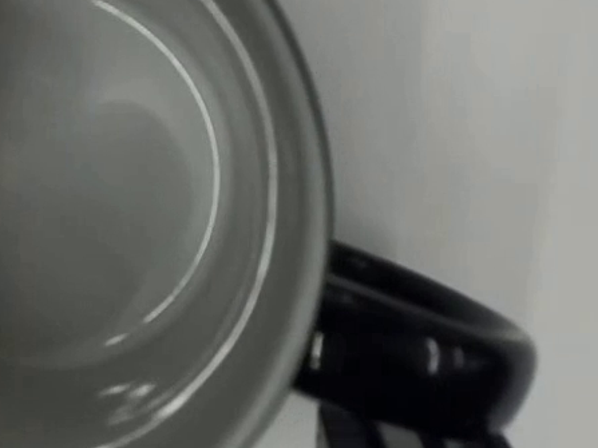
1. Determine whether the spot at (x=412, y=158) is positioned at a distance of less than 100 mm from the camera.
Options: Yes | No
No
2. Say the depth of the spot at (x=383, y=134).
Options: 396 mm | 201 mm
201 mm
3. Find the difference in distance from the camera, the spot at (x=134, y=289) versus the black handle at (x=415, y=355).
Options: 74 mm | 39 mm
39 mm
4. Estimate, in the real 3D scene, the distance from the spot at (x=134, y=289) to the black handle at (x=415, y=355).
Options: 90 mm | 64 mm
64 mm
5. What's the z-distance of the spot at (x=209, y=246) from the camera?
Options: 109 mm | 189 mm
189 mm
